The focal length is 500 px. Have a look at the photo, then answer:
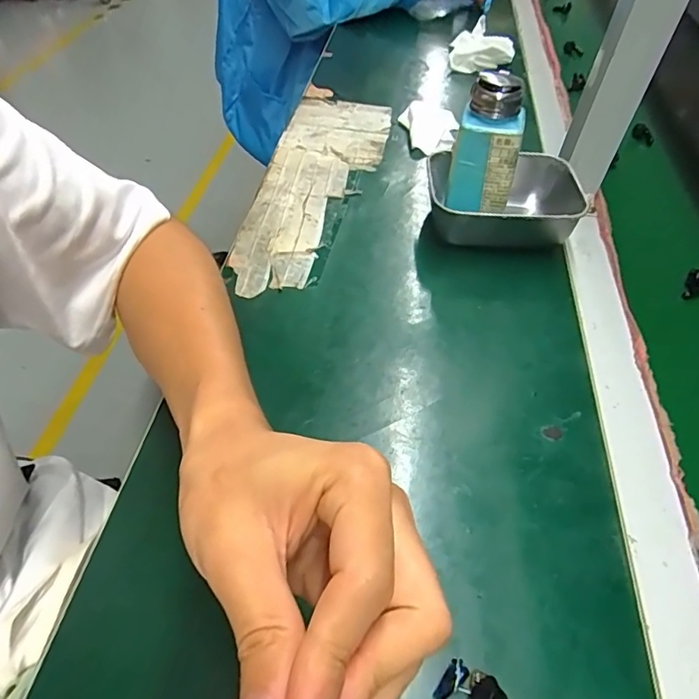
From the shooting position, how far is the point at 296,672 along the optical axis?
12.8cm

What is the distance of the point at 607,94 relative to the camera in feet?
1.562

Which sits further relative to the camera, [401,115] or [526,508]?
[401,115]

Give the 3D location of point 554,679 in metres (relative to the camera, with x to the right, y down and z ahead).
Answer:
(0.101, 0.163, 0.241)

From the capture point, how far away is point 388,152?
575 millimetres

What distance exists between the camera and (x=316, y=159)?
55.7 centimetres

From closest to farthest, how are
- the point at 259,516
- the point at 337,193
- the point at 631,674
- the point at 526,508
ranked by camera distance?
the point at 259,516
the point at 631,674
the point at 526,508
the point at 337,193

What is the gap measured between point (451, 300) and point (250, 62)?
0.866 metres

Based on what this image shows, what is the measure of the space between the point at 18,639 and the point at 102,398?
26.1 cm

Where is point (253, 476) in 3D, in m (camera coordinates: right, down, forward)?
(-0.034, 0.045, 0.177)

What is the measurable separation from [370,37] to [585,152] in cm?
48.1

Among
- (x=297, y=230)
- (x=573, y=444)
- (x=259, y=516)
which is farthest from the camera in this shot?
(x=297, y=230)

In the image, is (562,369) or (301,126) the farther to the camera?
(301,126)

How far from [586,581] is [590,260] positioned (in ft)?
0.988

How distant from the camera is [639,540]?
0.938 feet

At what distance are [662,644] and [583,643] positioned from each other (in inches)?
1.65

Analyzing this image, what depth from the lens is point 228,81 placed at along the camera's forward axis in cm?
106.3

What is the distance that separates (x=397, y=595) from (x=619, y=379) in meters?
0.284

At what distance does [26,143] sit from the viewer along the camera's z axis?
0.283 meters

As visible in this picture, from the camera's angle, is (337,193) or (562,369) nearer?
(562,369)

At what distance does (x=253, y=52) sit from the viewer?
1.019 m

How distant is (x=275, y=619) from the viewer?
0.149 meters

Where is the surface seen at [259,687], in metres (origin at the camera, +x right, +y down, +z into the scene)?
(-0.024, 0.092, 0.135)
